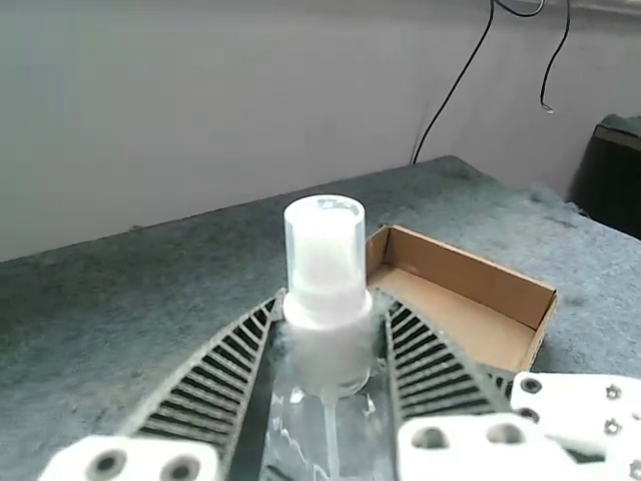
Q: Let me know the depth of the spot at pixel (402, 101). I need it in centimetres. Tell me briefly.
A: The distance from the camera to the spot at pixel (402, 101) is 62.7 cm.
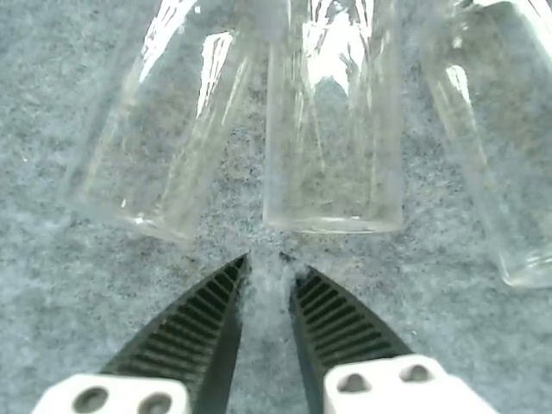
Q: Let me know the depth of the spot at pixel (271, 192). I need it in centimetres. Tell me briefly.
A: The distance from the camera to the spot at pixel (271, 192) is 14.1 cm.
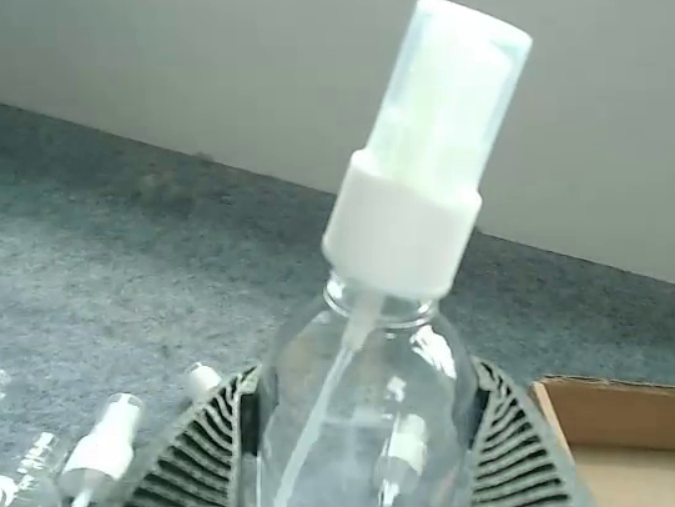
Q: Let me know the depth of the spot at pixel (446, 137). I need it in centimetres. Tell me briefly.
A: The distance from the camera to the spot at pixel (446, 137) is 7.9 cm.
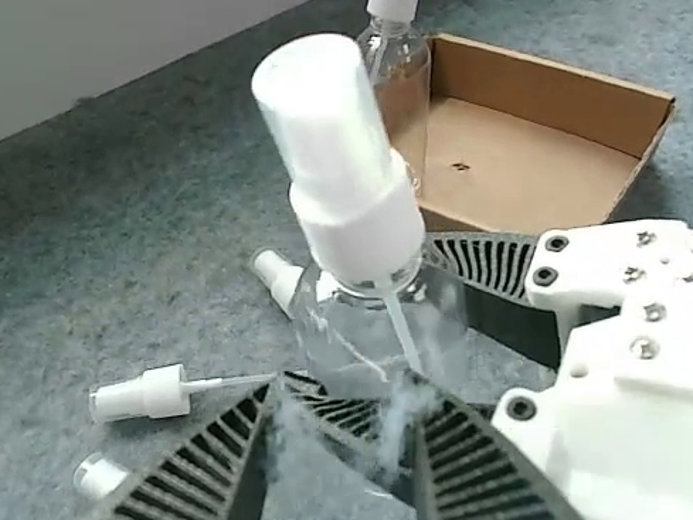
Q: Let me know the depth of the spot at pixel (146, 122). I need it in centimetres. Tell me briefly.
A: The distance from the camera to the spot at pixel (146, 122) is 44.8 cm.
